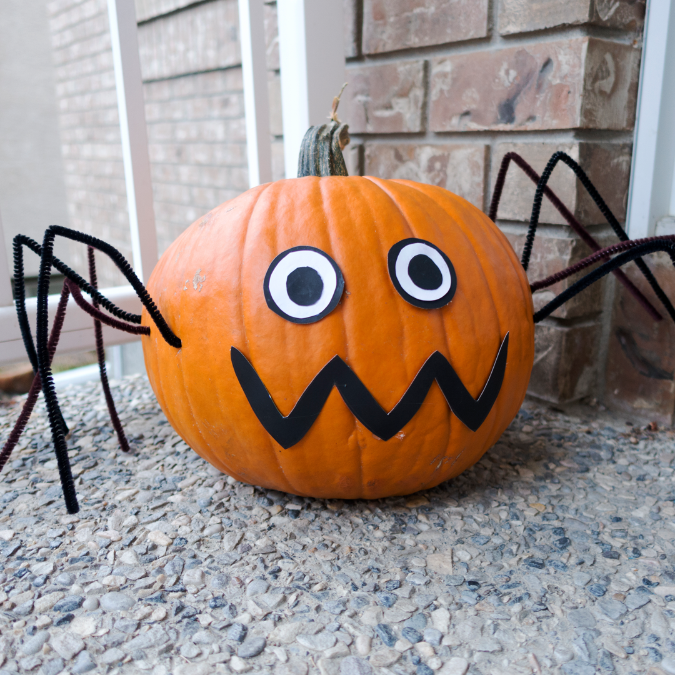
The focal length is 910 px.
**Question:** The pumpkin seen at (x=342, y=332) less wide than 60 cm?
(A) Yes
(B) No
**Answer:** (A) Yes

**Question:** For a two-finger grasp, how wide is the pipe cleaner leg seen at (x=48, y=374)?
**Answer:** 0.7 cm

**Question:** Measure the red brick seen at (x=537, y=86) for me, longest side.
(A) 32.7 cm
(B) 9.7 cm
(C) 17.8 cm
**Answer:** (C) 17.8 cm

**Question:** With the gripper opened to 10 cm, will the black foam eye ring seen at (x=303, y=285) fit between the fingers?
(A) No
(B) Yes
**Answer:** (B) Yes

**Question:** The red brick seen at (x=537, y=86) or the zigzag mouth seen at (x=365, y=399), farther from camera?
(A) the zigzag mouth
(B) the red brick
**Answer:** (B) the red brick

